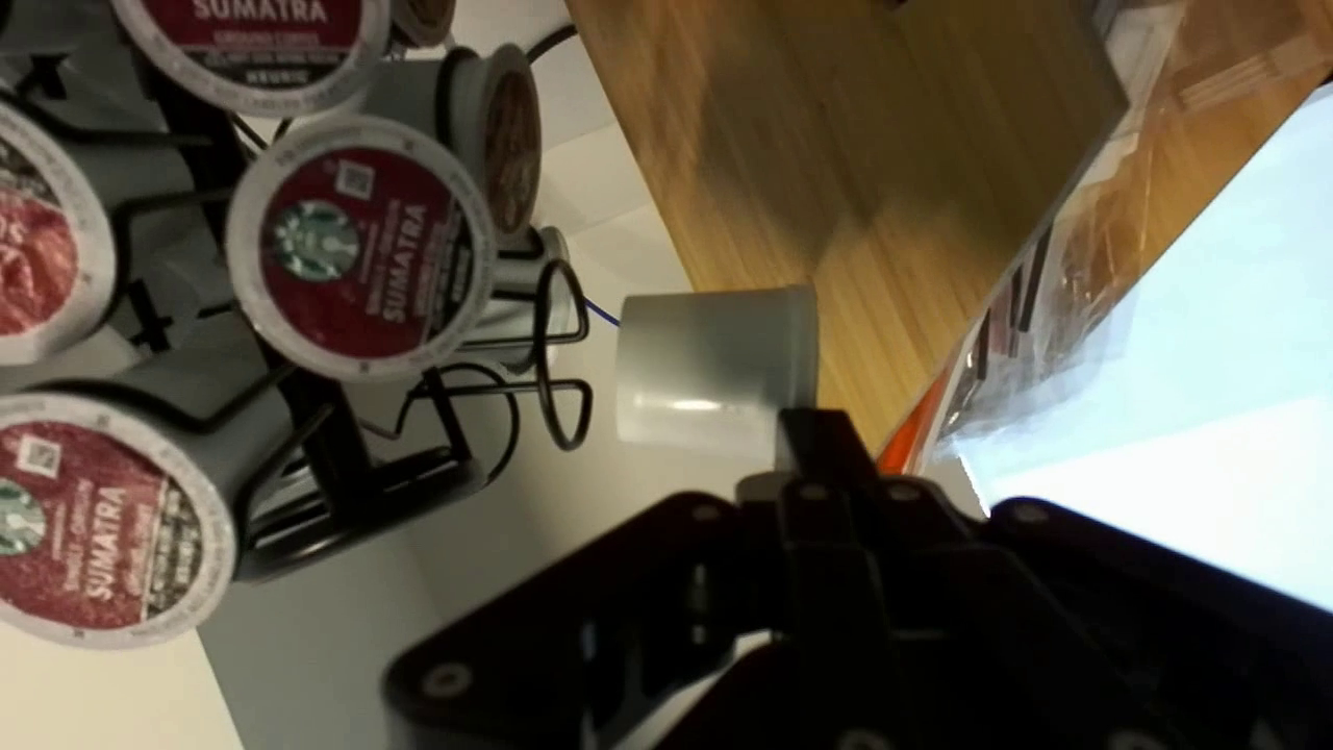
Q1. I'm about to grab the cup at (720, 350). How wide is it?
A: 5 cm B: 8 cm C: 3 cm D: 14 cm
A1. A: 5 cm

